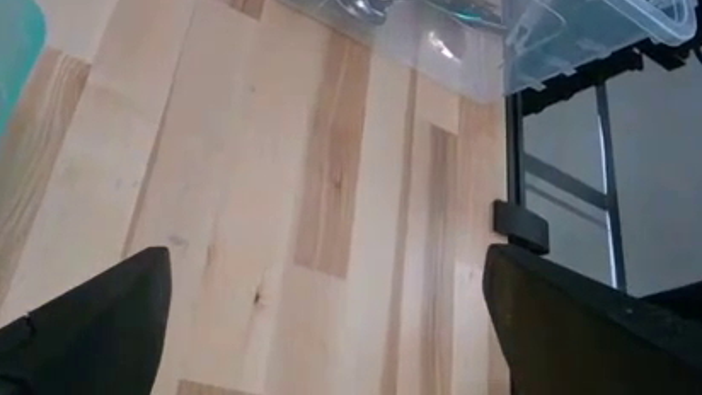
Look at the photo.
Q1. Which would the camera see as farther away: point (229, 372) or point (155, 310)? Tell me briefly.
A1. Point (229, 372), it's more distant.

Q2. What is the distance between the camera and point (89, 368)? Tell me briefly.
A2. 0.068 m or so.

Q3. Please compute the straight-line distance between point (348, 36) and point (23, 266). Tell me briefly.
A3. approx 0.268 m

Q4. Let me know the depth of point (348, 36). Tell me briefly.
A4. I'd estimate 0.404 m.

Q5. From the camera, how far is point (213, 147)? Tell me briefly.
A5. About 0.313 m.

